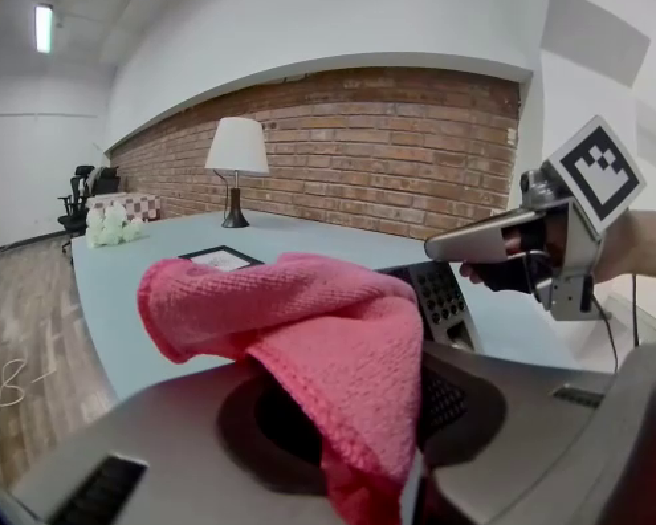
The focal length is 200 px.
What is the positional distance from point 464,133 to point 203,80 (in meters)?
1.320

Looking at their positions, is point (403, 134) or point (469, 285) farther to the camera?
point (403, 134)

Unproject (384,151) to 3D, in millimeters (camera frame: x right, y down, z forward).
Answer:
(208, -413, 657)

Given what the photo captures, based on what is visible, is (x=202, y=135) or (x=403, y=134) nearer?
(x=403, y=134)

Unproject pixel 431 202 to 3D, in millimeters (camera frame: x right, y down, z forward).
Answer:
(373, -216, 643)

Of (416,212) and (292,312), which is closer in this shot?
(292,312)

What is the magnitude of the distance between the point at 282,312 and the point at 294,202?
0.870 meters

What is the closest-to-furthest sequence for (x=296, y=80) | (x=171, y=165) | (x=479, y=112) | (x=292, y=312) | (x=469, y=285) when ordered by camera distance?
(x=292, y=312), (x=469, y=285), (x=479, y=112), (x=296, y=80), (x=171, y=165)

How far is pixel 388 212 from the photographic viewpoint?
2.365 feet

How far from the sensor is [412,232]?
70.4 centimetres

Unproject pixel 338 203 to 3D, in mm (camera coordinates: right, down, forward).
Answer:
(42, -242, 794)

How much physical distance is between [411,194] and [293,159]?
531 mm

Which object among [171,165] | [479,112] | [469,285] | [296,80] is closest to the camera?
[469,285]

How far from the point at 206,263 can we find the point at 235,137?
1.342 feet

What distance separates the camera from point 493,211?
55.4 cm

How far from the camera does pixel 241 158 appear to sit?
52.6 cm

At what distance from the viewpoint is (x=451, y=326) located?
0.151 metres

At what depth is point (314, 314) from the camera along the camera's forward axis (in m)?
0.071

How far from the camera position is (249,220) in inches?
29.75

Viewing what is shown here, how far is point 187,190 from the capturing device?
3.972ft

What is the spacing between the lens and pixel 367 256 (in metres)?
0.496

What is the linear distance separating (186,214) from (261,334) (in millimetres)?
1621

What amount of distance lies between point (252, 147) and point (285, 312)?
642 mm
